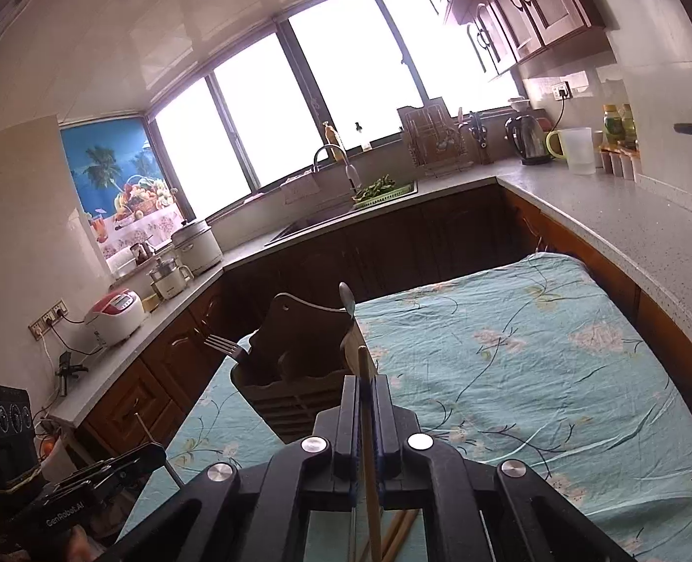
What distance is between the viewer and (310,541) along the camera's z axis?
226 millimetres

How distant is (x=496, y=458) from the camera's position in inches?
9.41

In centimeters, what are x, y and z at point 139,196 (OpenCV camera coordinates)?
(-151.9, -65.3, 181.1)

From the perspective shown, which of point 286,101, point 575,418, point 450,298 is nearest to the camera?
point 575,418

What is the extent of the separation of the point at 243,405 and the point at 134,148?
2.35 m

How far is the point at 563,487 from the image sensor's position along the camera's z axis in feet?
0.57

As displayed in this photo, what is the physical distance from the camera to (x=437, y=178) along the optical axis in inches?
56.01

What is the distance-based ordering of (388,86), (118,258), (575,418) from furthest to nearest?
(388,86)
(118,258)
(575,418)

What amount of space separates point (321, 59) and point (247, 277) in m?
1.50

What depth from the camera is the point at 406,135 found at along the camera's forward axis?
144.0 cm

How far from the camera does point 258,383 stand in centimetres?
33.8

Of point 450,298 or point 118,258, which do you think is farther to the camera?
point 118,258

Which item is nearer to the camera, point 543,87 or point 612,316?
point 612,316

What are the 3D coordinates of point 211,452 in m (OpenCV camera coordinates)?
(-0.221, 0.269, 0.399)

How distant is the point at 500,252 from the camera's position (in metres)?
1.23

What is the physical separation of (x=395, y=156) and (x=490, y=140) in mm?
550

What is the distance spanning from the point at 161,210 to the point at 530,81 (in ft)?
8.83

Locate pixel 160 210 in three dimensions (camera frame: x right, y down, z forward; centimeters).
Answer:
(-142.6, -56.6, 199.3)

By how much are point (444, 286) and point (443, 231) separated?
0.75 metres

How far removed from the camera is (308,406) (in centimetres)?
31.8

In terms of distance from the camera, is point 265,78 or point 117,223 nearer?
point 117,223

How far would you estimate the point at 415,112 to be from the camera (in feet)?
4.53

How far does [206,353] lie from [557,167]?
5.658 feet
